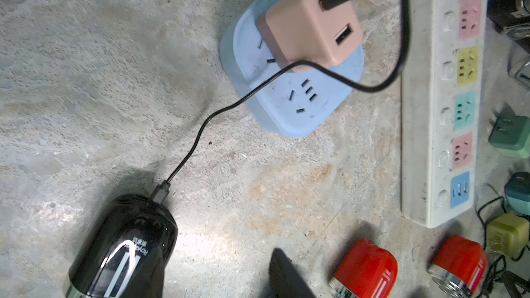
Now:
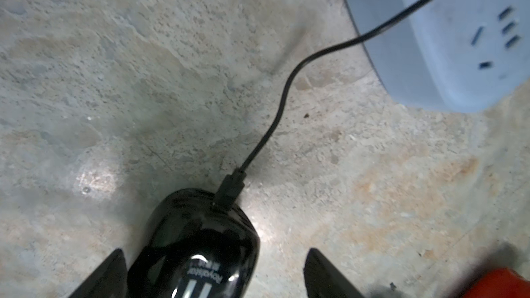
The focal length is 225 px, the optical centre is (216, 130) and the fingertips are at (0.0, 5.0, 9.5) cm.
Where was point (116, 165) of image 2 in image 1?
[75, 184]
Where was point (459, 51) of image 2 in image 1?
[283, 104]
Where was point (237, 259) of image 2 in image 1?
[159, 239]
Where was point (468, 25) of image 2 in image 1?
[285, 90]
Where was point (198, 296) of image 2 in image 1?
[129, 265]
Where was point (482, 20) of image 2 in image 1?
[292, 87]
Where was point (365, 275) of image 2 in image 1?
[268, 253]
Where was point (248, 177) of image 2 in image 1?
[173, 186]
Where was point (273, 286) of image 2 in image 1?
[199, 268]
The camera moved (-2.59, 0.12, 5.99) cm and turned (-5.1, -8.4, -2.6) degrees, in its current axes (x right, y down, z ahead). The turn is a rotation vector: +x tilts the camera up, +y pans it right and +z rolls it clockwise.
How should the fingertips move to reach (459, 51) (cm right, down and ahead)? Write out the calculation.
In image 1: (283, 104)
Lens distortion: small
Without the rotation = (283, 104) rotated by (5.1, 8.4, 2.6) degrees = (324, 85)
Shift in x = 324 − 459 = -135 px
Pixels from centre = 324 − 216 = 108 px
Depth = (focal length × move right − pixels from centre × move ahead) ÷ shift = (225 × (-2.59) − 108 × 5.99) ÷ (-135) = (-582.75 − 646.92) ÷ (-135) = -1229.67 ÷ (-135) = 9.1 cm
Right of the camera ≈ 9.9 cm
Down from the camera ≈ -3.0 cm
Offset = (right, down, depth) − fingertips = (9.9, -3.0, 9.1) − (0.0, 5.0, 9.5) = (9.9, -8.0, -0.4) cm
Between the fingers? no
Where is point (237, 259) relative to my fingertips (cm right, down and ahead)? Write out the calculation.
In image 1: (159, 239)
Lens distortion: small
Without the rotation = (159, 239) rotated by (5.1, 8.4, 2.6) degrees = (190, 211)
Shift in y = 211 − 259 = -48 px
Pixels from centre = 211 − 130 = 81 px
Depth = (focal length × move down − pixels from centre × move ahead) ÷ shift = (225 × 0.12 − 81 × 5.99) ÷ (-48) = (27 − 485.19) ÷ (-48) = -458.19 ÷ (-48) = 9.5 cm
Right of the camera ≈ 0.9 cm
Down from the camera ≈ 5.1 cm
Offset = (right, down, depth) − fingertips = (0.9, 5.1, 9.5) − (0.0, 5.0, 9.5) = (0.9, 0.1, 0.0) cm
Between the fingers? yes
